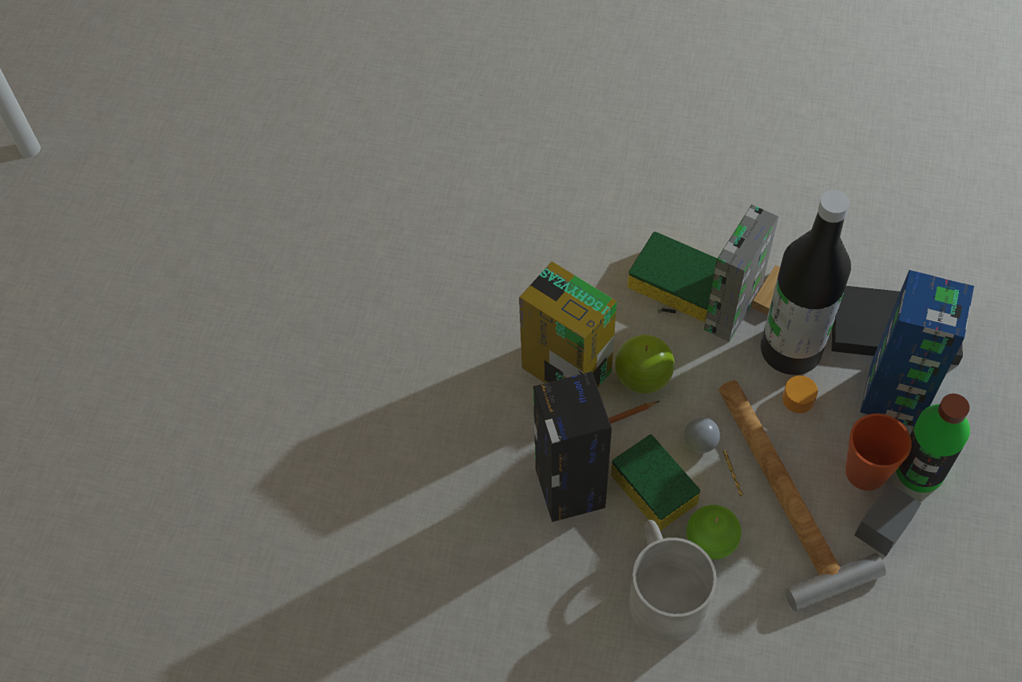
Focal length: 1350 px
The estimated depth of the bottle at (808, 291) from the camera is 148 centimeters.
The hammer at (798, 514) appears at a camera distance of 152 centimeters.
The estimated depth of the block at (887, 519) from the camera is 150 centimeters.
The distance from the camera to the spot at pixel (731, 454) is 159 centimeters.
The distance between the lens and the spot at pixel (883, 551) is 151 centimeters.
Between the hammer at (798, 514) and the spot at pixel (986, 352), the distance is 34 centimeters.
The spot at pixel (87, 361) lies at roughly 168 centimeters from the camera.
